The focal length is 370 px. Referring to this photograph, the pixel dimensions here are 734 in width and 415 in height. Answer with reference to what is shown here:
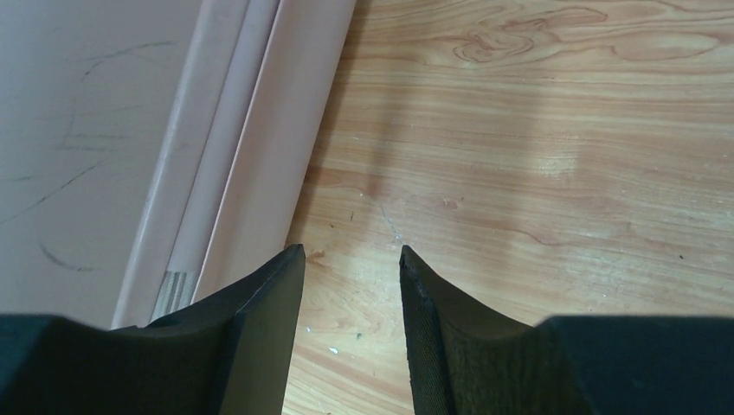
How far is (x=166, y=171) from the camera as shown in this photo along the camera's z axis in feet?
0.518

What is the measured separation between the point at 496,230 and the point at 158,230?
184 mm

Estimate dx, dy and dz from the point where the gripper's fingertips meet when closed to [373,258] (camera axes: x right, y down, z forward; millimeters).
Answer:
(13, 18, 115)

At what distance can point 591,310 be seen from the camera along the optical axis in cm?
20.8

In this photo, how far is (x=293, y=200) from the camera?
0.854 feet

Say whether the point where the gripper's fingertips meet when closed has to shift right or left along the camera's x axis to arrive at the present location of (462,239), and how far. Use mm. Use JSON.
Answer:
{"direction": "right", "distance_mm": 69}

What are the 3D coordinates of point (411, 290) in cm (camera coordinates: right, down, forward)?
(1.4, 2.4, 10.5)

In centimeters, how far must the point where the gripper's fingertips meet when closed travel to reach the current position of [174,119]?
9.3

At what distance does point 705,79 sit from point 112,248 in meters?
0.291

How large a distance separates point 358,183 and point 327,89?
0.228 ft

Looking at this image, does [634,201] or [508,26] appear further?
[508,26]

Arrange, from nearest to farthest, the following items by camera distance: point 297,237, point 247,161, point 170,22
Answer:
1. point 170,22
2. point 247,161
3. point 297,237

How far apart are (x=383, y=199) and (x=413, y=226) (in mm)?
28

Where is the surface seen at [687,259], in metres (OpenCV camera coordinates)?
(0.167, 0.028, 0.190)

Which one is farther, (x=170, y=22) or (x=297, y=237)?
(x=297, y=237)

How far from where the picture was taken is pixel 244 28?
0.171m

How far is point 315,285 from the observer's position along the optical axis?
0.935 feet

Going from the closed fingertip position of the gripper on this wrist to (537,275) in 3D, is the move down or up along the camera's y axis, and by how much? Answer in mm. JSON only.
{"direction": "down", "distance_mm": 22}

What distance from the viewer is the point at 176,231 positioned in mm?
168

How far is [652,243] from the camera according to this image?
0.642 feet

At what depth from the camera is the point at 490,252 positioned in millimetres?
230

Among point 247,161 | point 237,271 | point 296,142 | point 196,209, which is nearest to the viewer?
point 196,209

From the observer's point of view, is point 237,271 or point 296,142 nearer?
point 237,271

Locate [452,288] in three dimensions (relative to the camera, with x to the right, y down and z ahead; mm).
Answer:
(23, 22, 98)

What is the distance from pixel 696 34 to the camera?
0.608ft

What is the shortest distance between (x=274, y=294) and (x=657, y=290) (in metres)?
0.204

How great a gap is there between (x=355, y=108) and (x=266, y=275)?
18.3 centimetres
